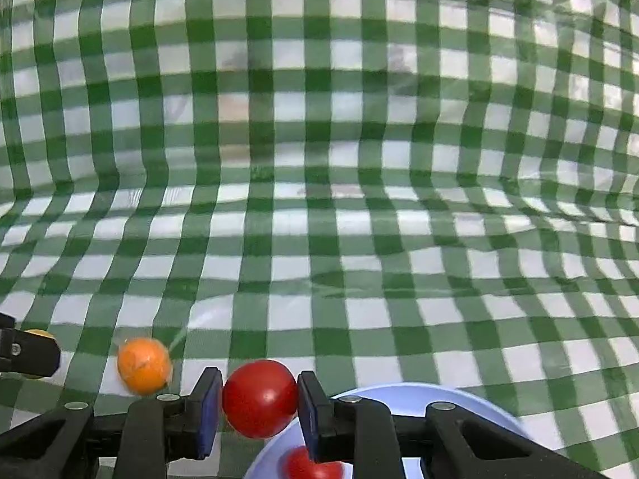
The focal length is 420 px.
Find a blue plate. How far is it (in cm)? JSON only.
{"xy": [409, 400], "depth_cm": 24.5}
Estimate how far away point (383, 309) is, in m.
0.323
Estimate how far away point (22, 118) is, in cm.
42.1
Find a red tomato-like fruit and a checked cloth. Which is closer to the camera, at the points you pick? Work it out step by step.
Red tomato-like fruit: pixel (259, 392), depth ~ 13.1 cm
Checked cloth: pixel (371, 144), depth ~ 44.3 cm
Compare the depths: 13.1 < 44.3
Closer to the camera: red tomato-like fruit
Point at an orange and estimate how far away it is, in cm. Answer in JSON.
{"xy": [144, 359], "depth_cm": 26.5}
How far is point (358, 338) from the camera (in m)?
0.305
